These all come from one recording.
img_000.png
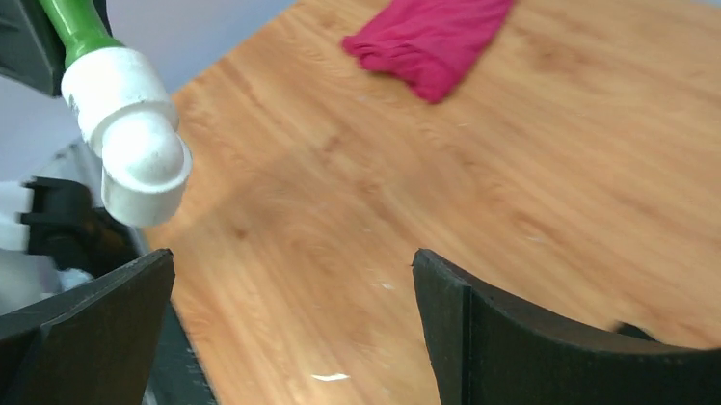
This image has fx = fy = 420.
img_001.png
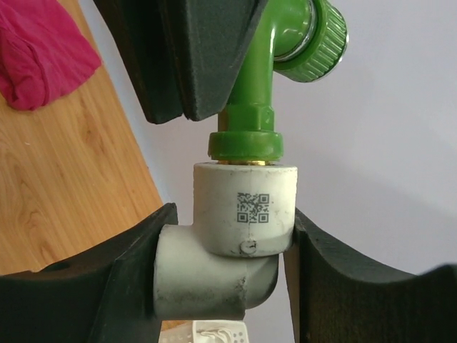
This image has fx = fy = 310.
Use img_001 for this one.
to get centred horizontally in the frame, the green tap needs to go left.
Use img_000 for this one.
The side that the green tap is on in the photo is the left.
